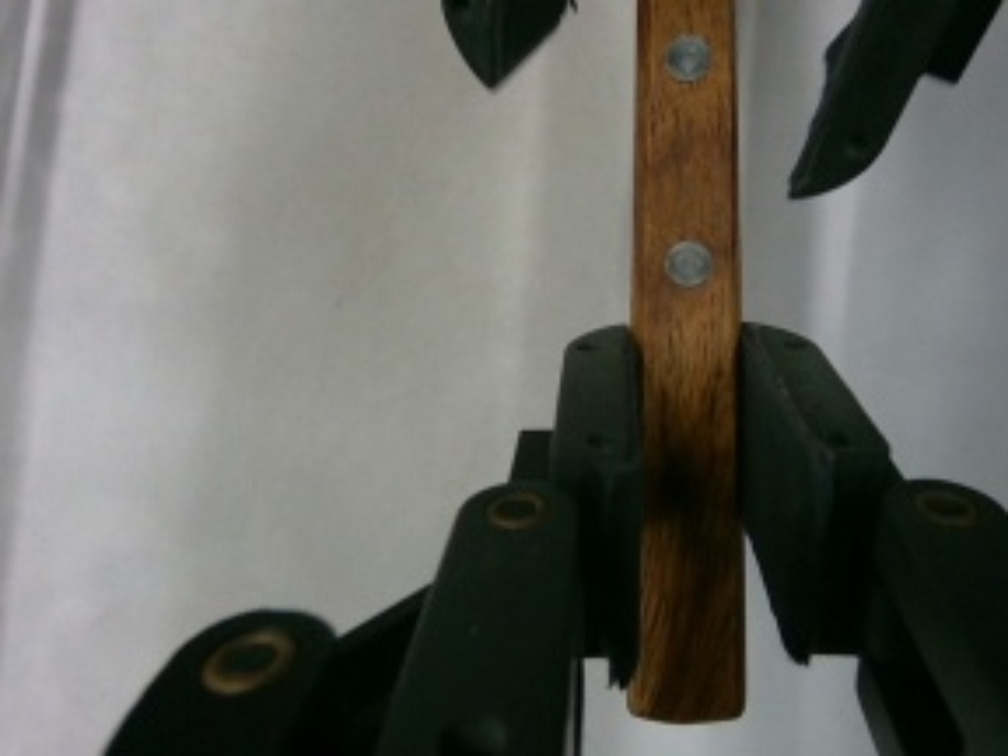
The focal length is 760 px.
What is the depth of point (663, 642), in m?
0.085
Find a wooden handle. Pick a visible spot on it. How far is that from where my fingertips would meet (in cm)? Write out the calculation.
Where the fingertips would meet: pixel (687, 387), depth ≈ 11.4 cm
Wooden handle: pixel (687, 687), depth ≈ 8.5 cm
Forward = object depth - fingertip depth = 8.5 - 11.4 = -2.9 cm
Right of the fingertips ≈ -0.2 cm
Down from the fingertips ≈ 3.2 cm
Distance = √(forward² + right² + down²) = √((-2.9)² + (-0.2)² + 3.2²) = 4.3 cm
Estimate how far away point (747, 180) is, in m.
0.147
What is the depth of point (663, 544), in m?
0.085
